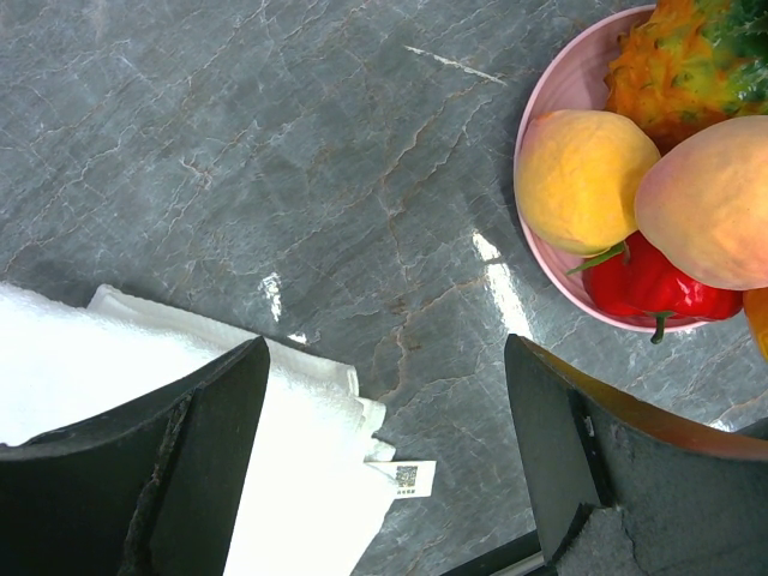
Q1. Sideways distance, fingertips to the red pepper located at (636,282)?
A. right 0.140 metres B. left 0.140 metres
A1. A

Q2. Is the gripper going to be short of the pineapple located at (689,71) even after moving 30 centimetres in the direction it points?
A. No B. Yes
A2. A

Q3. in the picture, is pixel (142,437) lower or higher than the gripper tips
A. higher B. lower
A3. B

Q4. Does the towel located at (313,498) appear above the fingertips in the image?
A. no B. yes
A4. A

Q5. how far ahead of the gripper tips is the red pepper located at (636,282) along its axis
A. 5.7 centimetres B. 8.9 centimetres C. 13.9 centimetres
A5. B

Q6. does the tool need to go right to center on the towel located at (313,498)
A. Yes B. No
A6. B

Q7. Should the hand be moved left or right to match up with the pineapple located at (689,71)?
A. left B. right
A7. B

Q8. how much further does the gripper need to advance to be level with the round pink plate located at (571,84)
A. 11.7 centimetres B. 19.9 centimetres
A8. B

